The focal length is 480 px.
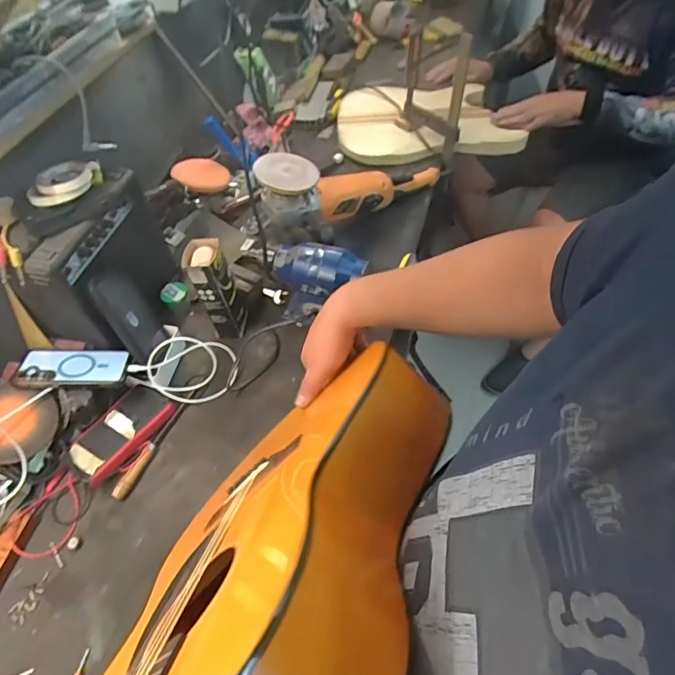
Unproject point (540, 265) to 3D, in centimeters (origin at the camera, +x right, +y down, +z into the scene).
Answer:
(19.6, -7.0, 46.7)

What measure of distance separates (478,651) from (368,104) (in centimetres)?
140.1

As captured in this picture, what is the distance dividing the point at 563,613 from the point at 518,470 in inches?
2.61

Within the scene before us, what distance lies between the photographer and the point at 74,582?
675 mm

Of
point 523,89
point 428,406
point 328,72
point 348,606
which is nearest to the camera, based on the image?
point 348,606

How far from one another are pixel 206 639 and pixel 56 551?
533mm

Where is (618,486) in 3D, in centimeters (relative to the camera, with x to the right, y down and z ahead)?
(11.8, 6.2, 20.2)

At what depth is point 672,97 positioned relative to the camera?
1.15 meters

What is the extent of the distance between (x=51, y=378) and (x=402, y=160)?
88.9cm

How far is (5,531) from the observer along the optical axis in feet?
2.29

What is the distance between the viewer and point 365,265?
800 millimetres

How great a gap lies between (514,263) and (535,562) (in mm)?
314

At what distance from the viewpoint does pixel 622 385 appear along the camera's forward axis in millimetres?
218

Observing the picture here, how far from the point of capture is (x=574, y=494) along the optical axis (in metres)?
0.22

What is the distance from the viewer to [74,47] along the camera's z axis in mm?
696

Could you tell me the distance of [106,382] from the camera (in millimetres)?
769

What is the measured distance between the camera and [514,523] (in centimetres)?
24.7

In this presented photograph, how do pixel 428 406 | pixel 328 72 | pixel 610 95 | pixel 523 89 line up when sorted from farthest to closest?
pixel 523 89 → pixel 328 72 → pixel 610 95 → pixel 428 406

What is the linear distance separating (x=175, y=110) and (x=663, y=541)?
1.15 m

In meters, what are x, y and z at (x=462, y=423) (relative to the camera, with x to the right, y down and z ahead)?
(0.422, 0.289, 1.631)

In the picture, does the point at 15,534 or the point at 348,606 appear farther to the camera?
the point at 15,534

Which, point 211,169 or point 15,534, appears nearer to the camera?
point 15,534

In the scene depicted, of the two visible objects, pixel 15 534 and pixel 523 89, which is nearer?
pixel 15 534
